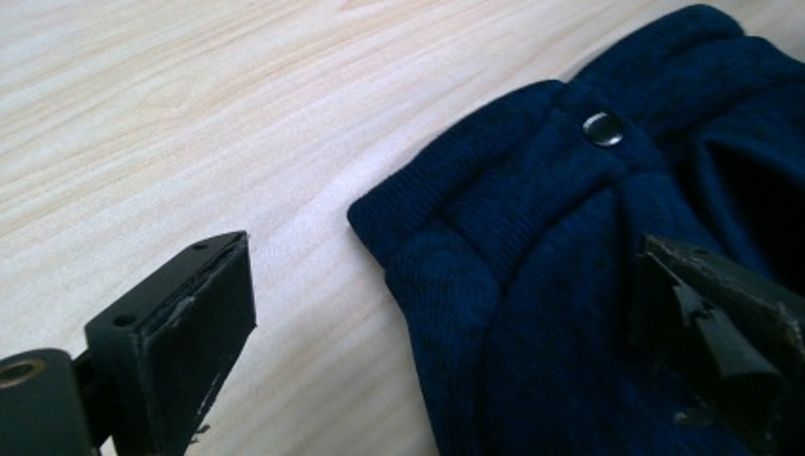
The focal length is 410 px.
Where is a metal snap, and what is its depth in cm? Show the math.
Pixel: (604, 126)
Opposite edges: (591, 142), (617, 116)
Size in pixels = sqrt((617 - 591)^2 + (142 - 116)^2) = 37 px
Real size: about 1.2 cm
Distance = focal length * real size / size in pixels = 410 * 1.2 / 37 = 13.3 cm
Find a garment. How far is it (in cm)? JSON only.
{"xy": [530, 247], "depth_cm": 10.9}
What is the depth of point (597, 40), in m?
0.176
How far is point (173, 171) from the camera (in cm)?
13.8
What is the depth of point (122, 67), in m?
0.149
